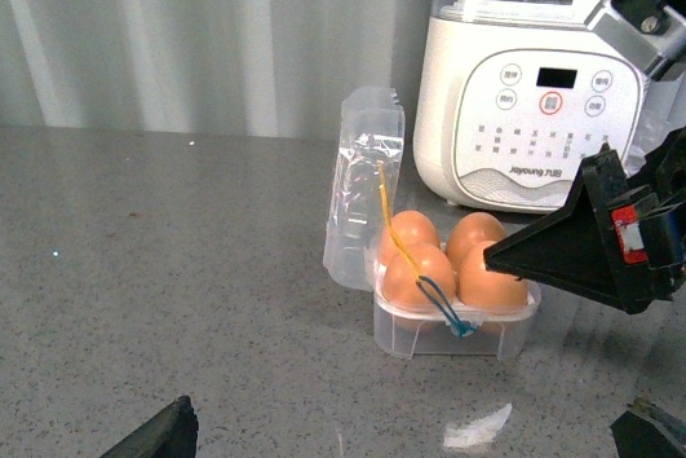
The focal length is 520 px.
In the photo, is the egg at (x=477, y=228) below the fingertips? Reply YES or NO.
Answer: NO.
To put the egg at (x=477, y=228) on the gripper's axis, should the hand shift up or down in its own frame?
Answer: Down.
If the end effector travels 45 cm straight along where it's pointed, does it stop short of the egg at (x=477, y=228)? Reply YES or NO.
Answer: NO.
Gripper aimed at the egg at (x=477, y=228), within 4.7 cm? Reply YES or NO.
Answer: NO.
